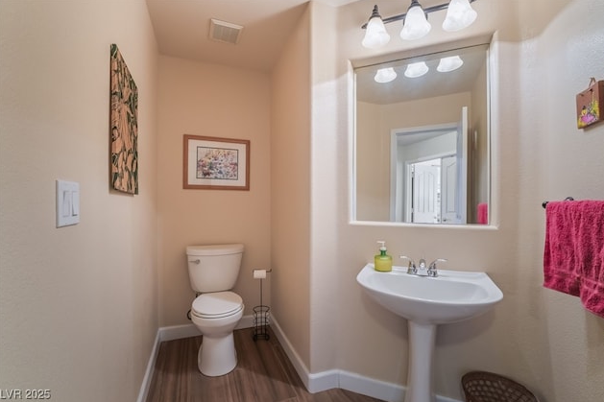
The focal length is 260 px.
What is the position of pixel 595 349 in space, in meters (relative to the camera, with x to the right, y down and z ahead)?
(1.10, 0.56, 0.96)

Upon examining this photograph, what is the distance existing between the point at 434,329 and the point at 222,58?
2518mm

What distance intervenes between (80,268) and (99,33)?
32.4 inches

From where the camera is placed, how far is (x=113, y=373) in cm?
104

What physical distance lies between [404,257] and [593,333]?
744 mm

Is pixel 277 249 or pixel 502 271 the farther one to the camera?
pixel 277 249

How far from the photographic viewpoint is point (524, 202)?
1.28 meters

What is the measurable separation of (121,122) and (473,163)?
1.79m

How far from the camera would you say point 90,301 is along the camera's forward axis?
851mm

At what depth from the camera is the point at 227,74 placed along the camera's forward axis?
92.9 inches

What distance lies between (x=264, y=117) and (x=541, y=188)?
6.84ft

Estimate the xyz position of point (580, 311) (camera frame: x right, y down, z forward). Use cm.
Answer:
(111, 44, 102)

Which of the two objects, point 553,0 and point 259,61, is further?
point 259,61

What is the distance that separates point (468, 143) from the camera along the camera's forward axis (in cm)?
147

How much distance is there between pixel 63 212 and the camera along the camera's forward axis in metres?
0.69

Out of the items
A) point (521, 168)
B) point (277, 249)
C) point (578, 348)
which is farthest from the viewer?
point (277, 249)

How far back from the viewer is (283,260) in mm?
2105

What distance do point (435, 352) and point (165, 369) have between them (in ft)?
5.78

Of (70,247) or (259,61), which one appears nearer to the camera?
(70,247)

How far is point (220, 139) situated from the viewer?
2.32m

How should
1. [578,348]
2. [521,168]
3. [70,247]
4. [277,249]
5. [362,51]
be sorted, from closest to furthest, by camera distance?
[70,247] < [578,348] < [521,168] < [362,51] < [277,249]

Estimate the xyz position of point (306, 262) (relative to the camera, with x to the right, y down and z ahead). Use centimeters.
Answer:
(3, 39, 165)

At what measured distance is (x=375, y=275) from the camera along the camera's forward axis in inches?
56.3
